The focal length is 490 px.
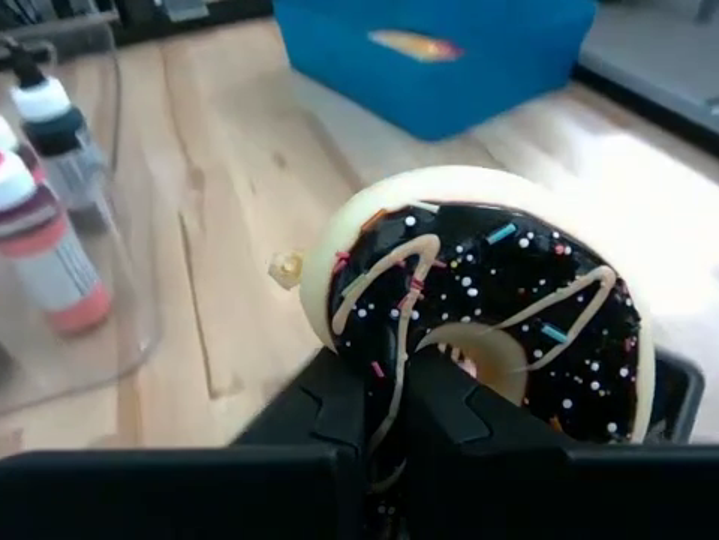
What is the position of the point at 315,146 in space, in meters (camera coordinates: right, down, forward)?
(-0.036, -0.101, 0.394)

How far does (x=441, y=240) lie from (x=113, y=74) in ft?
1.958

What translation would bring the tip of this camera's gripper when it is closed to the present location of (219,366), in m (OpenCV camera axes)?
(-0.076, 0.031, 0.133)

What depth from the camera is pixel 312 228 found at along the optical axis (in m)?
0.318

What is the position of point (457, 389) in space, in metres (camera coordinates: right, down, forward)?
(0.015, 0.018, 0.073)

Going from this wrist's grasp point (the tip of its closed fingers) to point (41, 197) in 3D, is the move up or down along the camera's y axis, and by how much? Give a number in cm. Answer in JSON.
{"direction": "up", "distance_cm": 5.1}

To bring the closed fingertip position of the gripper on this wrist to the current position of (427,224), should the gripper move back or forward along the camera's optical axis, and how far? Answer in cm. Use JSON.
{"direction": "back", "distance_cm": 3.0}

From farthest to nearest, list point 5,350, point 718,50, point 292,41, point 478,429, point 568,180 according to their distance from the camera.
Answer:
point 718,50, point 292,41, point 568,180, point 5,350, point 478,429

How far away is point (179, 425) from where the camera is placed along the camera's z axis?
22.0 centimetres

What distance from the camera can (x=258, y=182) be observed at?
0.363 metres

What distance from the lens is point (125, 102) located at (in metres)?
0.485

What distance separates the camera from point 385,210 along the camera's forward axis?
3.24 inches

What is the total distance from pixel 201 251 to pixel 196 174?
3.75 inches

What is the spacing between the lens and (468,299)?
8.0 centimetres

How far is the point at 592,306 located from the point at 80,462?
0.251 ft

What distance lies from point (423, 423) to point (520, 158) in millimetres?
328

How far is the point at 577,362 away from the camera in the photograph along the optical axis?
8.5 cm

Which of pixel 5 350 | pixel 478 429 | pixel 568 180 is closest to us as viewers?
pixel 478 429

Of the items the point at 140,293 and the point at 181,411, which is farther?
the point at 140,293

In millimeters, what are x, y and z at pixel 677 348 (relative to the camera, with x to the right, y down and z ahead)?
(150, 37, 235)

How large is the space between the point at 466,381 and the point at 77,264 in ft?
0.759

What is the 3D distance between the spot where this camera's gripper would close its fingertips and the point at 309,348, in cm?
14.3

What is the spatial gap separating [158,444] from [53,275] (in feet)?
0.324

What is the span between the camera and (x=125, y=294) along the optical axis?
284mm

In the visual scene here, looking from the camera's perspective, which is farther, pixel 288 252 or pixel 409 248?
pixel 288 252

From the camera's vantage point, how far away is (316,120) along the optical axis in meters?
0.426

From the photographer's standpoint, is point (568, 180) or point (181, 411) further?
point (568, 180)
